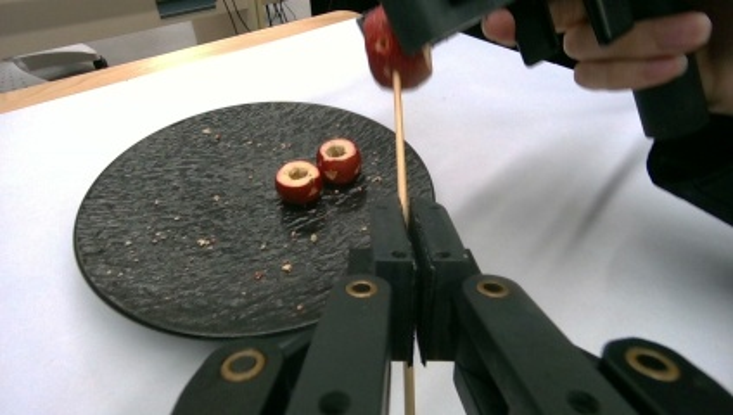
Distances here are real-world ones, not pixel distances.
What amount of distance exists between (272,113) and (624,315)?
10.77 inches

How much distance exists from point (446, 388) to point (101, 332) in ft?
0.556

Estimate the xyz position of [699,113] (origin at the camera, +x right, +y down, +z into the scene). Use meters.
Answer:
(0.143, -0.041, 0.161)

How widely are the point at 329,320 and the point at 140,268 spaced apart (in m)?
0.168

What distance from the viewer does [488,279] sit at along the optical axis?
0.073m

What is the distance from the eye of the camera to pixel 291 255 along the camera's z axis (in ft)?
0.691

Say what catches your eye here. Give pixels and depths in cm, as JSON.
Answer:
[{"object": "plate", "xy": [156, 260], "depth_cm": 19.7}]

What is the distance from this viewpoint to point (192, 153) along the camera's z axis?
0.266 meters

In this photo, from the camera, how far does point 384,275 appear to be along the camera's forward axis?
0.079 metres

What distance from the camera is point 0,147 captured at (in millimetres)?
285

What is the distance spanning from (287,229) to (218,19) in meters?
1.706

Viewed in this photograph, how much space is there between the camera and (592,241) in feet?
0.798

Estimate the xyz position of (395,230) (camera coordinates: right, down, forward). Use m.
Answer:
(0.007, 0.006, 0.090)

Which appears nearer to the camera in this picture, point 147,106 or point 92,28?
point 147,106

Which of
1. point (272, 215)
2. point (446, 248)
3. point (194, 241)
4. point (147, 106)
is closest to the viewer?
point (446, 248)

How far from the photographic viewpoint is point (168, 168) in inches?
9.87

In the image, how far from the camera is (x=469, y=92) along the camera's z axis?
0.388m

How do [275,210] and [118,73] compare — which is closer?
[275,210]
